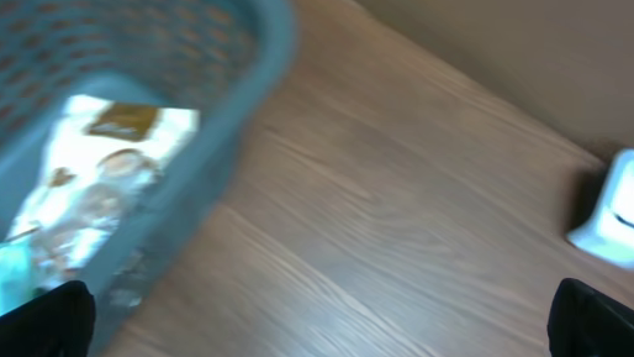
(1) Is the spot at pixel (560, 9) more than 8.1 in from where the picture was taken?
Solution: yes
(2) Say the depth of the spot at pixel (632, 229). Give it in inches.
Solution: about 19.5 in
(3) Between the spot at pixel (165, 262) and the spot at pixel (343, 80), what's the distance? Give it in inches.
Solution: about 13.5 in
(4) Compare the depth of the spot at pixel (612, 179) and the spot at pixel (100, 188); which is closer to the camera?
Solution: the spot at pixel (100, 188)
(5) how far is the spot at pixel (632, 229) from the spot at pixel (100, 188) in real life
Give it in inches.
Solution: about 24.3 in
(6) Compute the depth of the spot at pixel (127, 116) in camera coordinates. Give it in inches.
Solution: about 17.7 in
